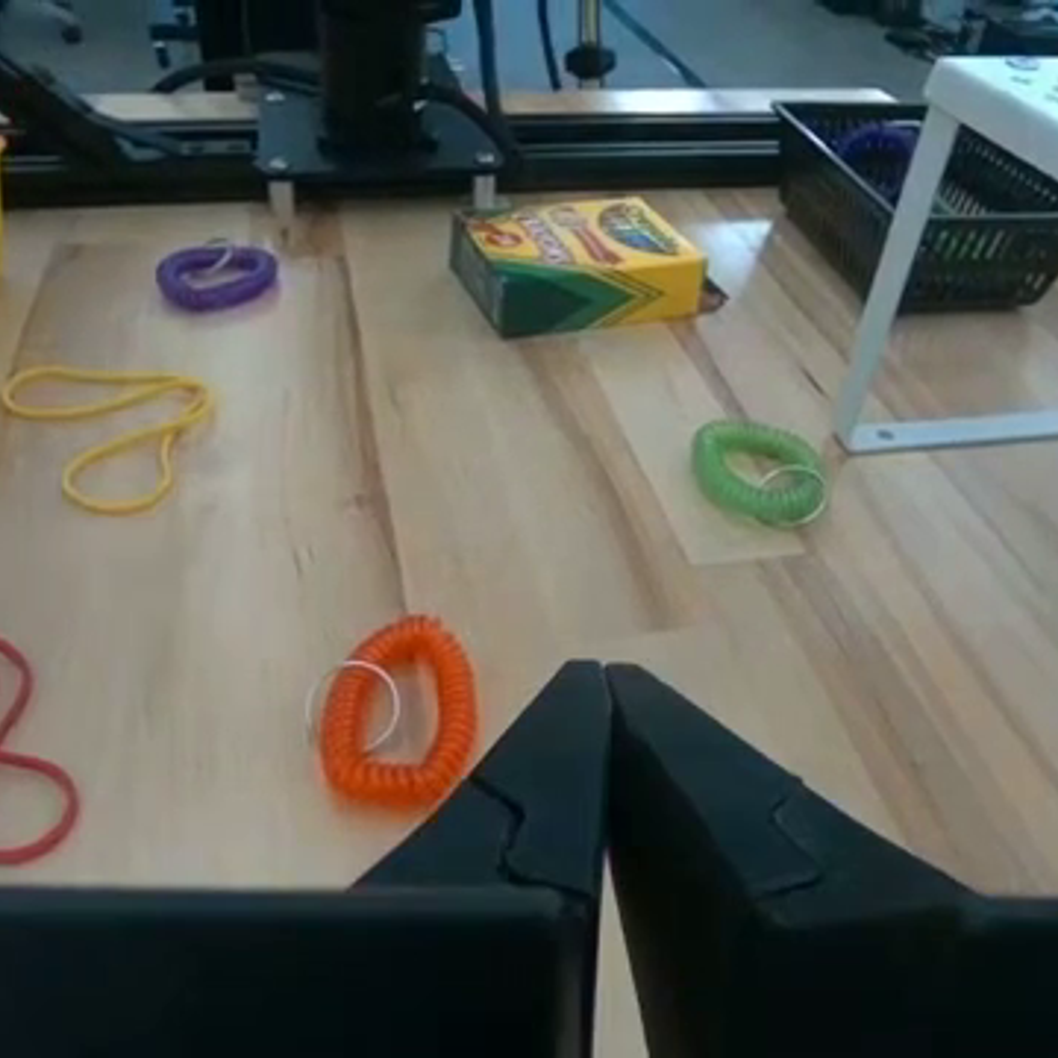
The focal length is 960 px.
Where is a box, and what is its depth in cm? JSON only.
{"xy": [574, 265], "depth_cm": 40.7}
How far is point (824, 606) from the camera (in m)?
0.300
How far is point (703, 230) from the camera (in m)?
0.508
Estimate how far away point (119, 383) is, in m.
0.370
